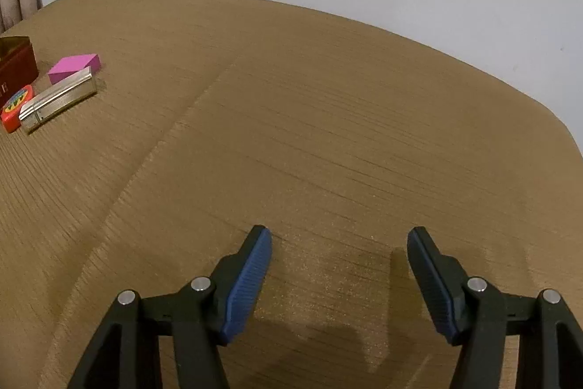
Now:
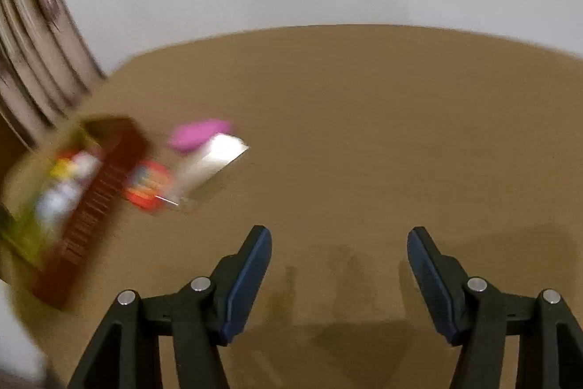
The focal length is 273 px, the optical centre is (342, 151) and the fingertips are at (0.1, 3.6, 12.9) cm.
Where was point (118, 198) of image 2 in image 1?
out of view
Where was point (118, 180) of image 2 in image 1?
[1, 98]
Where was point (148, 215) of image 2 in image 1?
[6, 131]
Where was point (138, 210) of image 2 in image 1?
[1, 126]
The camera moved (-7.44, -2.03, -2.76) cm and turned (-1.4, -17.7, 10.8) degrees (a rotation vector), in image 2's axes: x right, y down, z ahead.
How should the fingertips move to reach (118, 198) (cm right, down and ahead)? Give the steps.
In image 1: out of view, so can't triangulate
Depth ~ 19.1 cm
Right of the camera ~ -21.3 cm
Down from the camera ~ 4.5 cm
Offset = (right, down, depth) - fingertips = (-21.3, 4.5, 19.1) - (0.1, 3.6, 12.9) = (-21.4, 0.9, 6.2) cm
Would the fingertips close on that exact spot? no
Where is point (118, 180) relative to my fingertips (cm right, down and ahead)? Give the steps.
In image 1: (1, 98)
Lens distortion: too large to triangulate
Depth ~ 20.6 cm
Right of the camera ~ -22.7 cm
Down from the camera ~ 2.9 cm
Offset = (right, down, depth) - fingertips = (-22.7, 2.9, 20.6) - (0.1, 3.6, 12.9) = (-22.8, -0.7, 7.7) cm
Would the fingertips close on that exact spot? no
